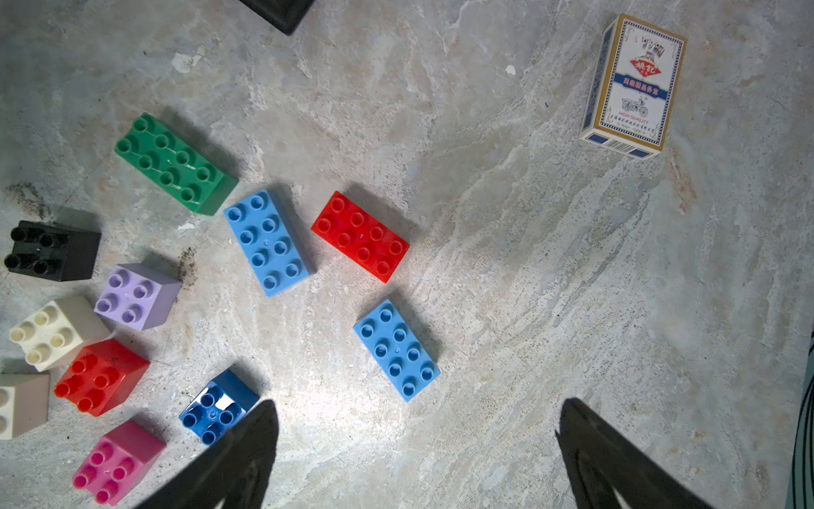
wrist view, how much up or down to line the jaws with the card box @ <635, 86> in millimetres? Answer in JSON. Use signs: + is down.

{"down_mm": -95}

Left or right: which way must the jaws travel to line up with the card box @ <635, 86>? Answer in JSON.

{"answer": "right"}

Along the gripper's pointing direction, how far is the fingertip plane from the card box @ <635, 86> in millimetres? Answer in JSON.

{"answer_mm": 185}

